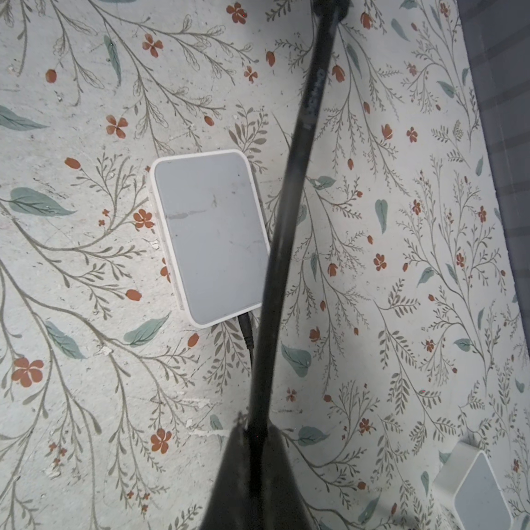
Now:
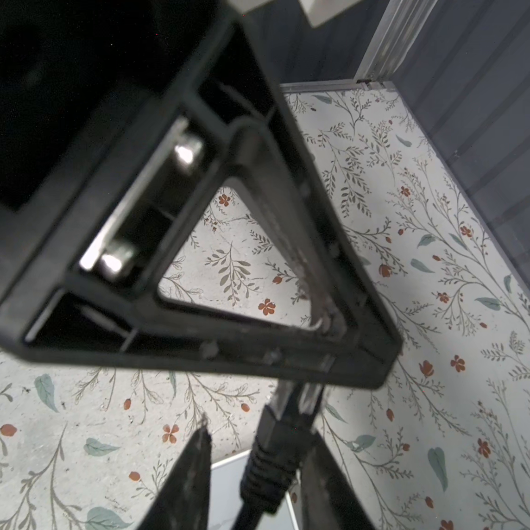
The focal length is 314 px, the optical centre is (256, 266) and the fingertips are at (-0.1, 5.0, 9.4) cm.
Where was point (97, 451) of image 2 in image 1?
[13, 123]
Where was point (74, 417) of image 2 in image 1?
out of view
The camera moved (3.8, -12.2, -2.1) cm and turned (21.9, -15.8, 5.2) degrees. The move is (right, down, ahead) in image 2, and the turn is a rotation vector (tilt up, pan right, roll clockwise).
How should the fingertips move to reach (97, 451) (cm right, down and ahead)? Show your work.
Same point in image 1: (13, 123)
Lens distortion: small, but non-square pixels can throw off triangulation
Depth ≈ 24.3 cm
Right of the camera ≈ -12.3 cm
Down from the camera ≈ 13.4 cm
From the fingertips = (right, down, depth) − fingertips = (-12.3, 13.4, 24.3) − (-0.1, 5.0, 9.4) = (-12.2, 8.4, 14.9) cm
Would the fingertips close on that exact spot? no
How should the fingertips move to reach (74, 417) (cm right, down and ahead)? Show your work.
Same point in image 1: out of view, so can't triangulate
Depth ≈ 24.8 cm
Right of the camera ≈ -14.4 cm
Down from the camera ≈ 11.2 cm
From the fingertips = (right, down, depth) − fingertips = (-14.4, 11.2, 24.8) − (-0.1, 5.0, 9.4) = (-14.3, 6.2, 15.4) cm
Would the fingertips close on that exact spot? no
